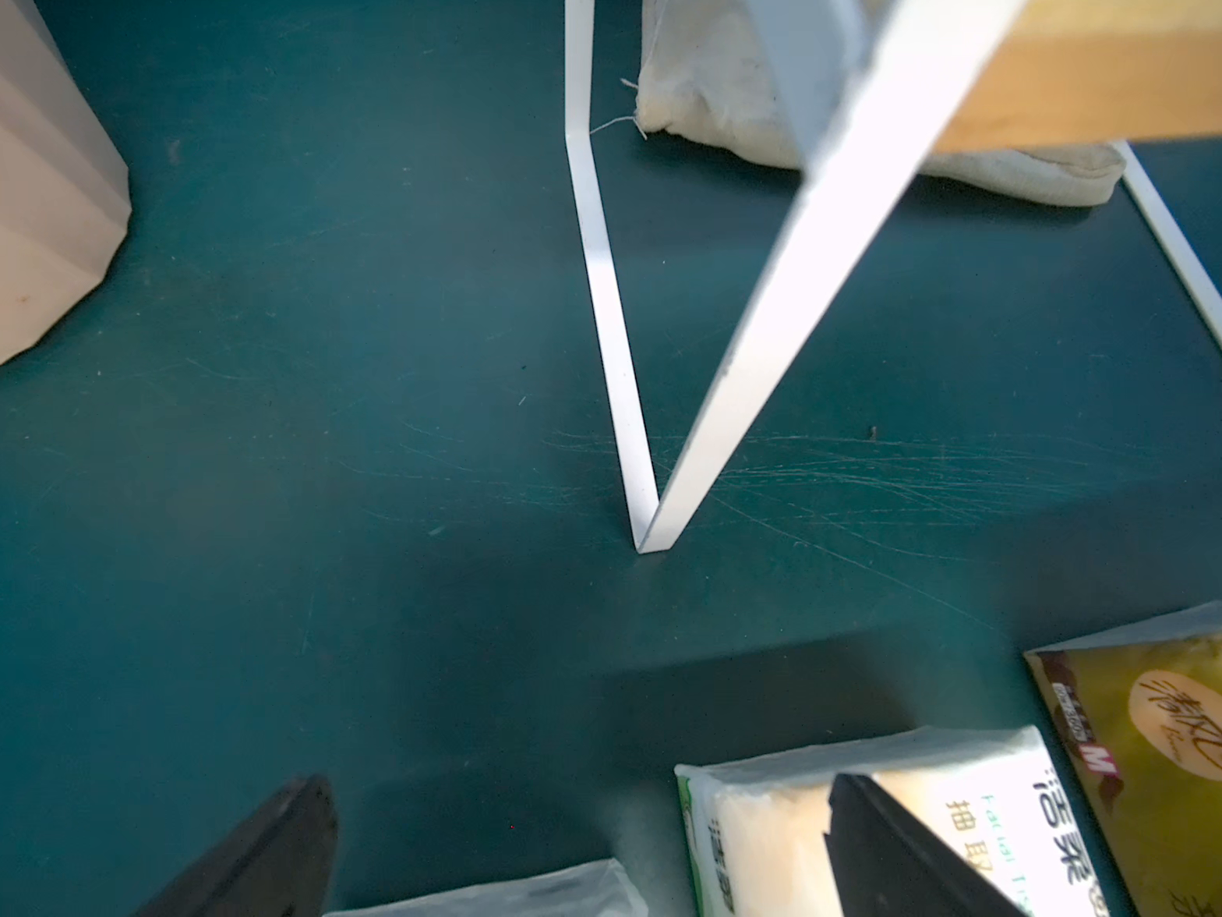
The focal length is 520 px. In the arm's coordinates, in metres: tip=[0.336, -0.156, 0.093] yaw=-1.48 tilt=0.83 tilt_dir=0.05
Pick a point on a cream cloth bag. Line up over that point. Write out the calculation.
Cream cloth bag: pixel (715, 88)
Going straight down, the gripper lands at: (571, 731)
Offset right in the image ~ 0.063 m
Offset up in the image ~ 0.251 m
Image right, in the arm's axes = (cos(yaw), sin(yaw)) = (cos(-1.48), sin(-1.48)) = (0.091, -0.996)
Image up, in the arm's axes = (-sin(yaw), cos(yaw)) = (0.996, 0.091)
Move = offset right * image right + offset up * image up = 0.063 * (0.091, -0.996) + 0.251 * (0.996, 0.091) = (0.256, -0.040) m
New position = tip + move = (0.336, -0.156) + (0.256, -0.040) = (0.592, -0.196) m
Length of the move = sqrt(0.256**2 + (-0.040)**2) = 0.259 m
Lined up before the move (within 0.02 m)? 0.259 >= 0.02, so no
